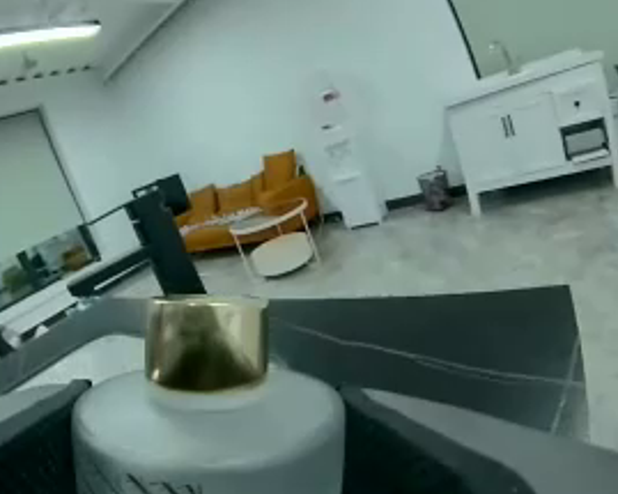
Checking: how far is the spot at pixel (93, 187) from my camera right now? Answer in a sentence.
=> Looking through the camera, the spot at pixel (93, 187) is about 12.6 feet away.
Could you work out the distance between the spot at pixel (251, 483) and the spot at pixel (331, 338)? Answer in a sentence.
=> The actual distance between the spot at pixel (251, 483) and the spot at pixel (331, 338) is close to 0.8 feet.
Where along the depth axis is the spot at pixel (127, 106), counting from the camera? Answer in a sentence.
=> The distance between the lens and the spot at pixel (127, 106) is 13.1 feet.
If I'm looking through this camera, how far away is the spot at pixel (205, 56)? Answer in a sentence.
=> The spot at pixel (205, 56) is at a depth of 10.6 feet.
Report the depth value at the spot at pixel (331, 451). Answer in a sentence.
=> The camera is separated from the spot at pixel (331, 451) by 0.3 feet.
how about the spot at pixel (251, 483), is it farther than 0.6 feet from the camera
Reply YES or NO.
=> NO.
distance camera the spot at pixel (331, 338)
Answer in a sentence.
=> From where the picture was taken, the spot at pixel (331, 338) is about 1.0 feet away.
